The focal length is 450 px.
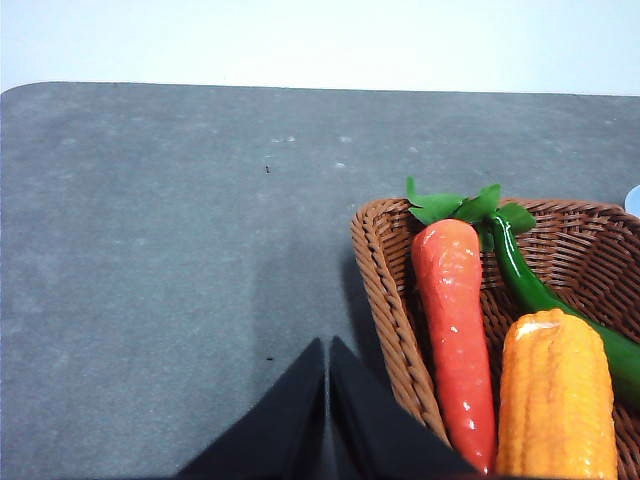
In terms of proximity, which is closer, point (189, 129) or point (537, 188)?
point (537, 188)

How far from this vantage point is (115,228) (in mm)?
366

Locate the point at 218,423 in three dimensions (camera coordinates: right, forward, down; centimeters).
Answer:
(-5.8, 23.3, 9.4)

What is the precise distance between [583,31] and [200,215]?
663mm

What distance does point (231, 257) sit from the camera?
1.134 feet

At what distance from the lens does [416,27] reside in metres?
0.67

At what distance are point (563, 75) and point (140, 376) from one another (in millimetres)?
769

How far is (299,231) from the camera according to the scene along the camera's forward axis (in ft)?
1.25

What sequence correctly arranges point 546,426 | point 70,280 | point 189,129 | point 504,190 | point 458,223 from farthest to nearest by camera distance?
point 189,129 → point 504,190 → point 70,280 → point 458,223 → point 546,426

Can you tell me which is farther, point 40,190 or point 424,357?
point 40,190

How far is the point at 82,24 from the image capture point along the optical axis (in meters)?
0.62

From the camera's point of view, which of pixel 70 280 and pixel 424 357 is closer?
pixel 424 357

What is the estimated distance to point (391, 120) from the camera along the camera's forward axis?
62.0 centimetres

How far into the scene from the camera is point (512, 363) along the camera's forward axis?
22.0 centimetres

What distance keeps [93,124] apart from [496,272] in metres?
0.48

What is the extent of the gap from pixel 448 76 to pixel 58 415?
681mm

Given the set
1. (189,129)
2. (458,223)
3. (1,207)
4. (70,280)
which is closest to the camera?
(458,223)

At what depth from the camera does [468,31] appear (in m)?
0.69

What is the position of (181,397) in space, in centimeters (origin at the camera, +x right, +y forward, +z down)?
(-8.1, 24.3, 8.4)

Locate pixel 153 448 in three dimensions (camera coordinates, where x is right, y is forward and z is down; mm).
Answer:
(-86, 219, 101)

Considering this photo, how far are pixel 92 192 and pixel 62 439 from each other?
0.816 ft

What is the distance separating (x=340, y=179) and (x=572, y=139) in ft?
1.12

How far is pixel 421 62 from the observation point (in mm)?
704
